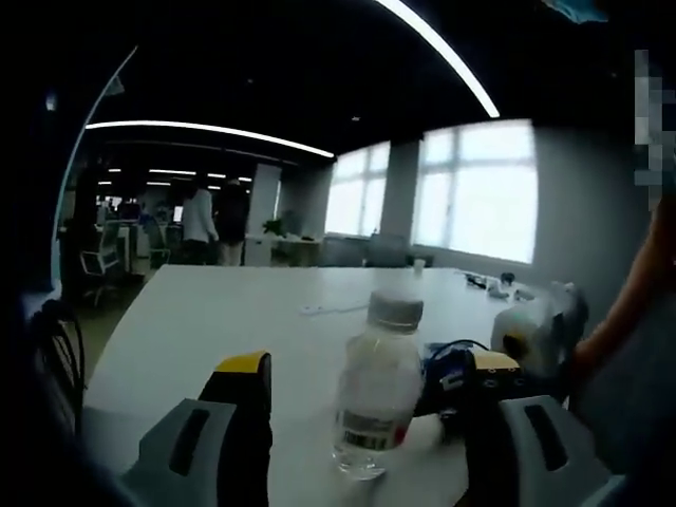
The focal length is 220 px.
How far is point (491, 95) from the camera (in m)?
1.852
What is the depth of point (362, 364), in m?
0.122
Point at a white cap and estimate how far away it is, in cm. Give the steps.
Position in the image: (395, 312)
Opposite edges: (368, 306), (420, 317)
Span in the image = √((420 - 368)² + (317 - 306)²) = 53 px
True span ≈ 3.0 cm
Depth = focal length × true span / span in the image = 220 × 3.0 / 53 = 12.5 cm
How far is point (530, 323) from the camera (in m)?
0.122
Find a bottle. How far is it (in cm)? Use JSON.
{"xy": [381, 377], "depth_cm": 11.7}
